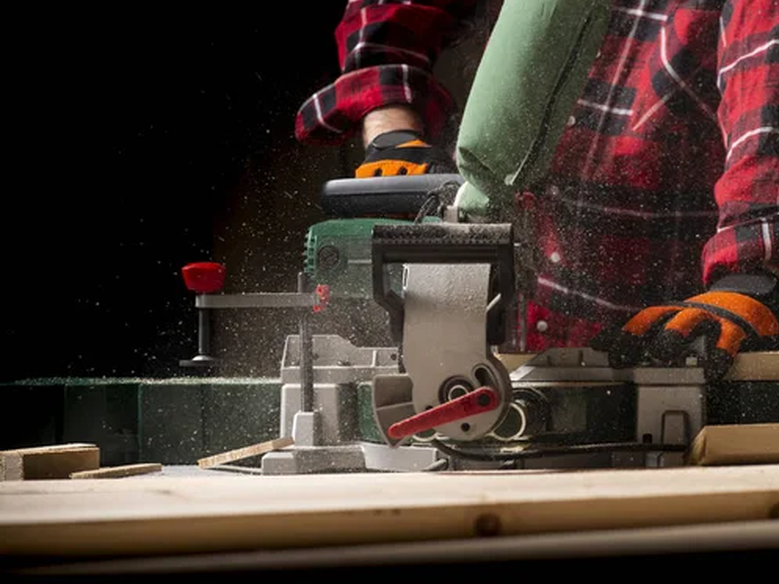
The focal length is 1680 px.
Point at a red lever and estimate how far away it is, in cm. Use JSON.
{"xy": [447, 412], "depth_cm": 127.4}
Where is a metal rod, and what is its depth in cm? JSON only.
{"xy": [306, 349], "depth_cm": 162.9}
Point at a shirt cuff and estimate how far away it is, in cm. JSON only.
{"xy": [367, 97], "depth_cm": 193.9}
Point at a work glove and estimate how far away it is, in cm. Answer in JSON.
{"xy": [701, 326], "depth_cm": 141.5}
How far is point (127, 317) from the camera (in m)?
1.998
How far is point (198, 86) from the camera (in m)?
1.959
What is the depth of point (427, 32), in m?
2.021
